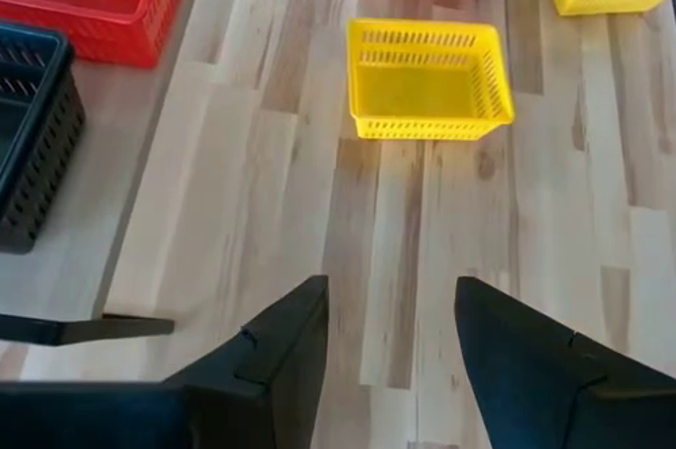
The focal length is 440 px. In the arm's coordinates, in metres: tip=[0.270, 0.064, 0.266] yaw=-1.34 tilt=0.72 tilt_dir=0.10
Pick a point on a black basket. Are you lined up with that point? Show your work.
Black basket: at (3, 108)
Going straight down, the gripper lands at: (338, 361)
Gap right in the picture ≈ -0.205 m
Gap up in the picture ≈ 0.131 m
Picture right, in the arm's axes = (cos(yaw), sin(yaw)) = (cos(-1.34), sin(-1.34)) = (0.229, -0.973)
Picture up, in the arm's axes = (-sin(yaw), cos(yaw)) = (0.973, 0.229)
Move = gap right × picture right + gap up × picture up = -0.205 × (0.229, -0.973) + 0.131 × (0.973, 0.229) = (0.081, 0.229) m
Target = tip + move = (0.270, 0.064) + (0.081, 0.229) = (0.351, 0.293) m
Distance to move = √(0.081² + 0.229²) = 0.243 m
Lined up (within 0.02 m)? 0.243 ≥ 0.02, so no
